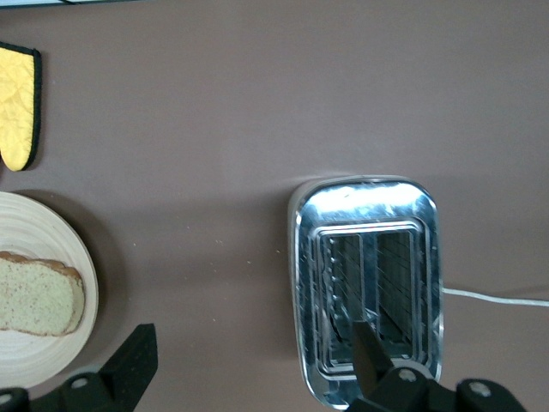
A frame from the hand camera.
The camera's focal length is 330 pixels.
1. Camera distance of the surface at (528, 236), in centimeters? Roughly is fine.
The surface at (528, 236) sits about 52 centimeters away.
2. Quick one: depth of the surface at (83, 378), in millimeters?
Close to 105 millimeters.
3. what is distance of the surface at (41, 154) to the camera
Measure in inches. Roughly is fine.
20 inches from the camera.
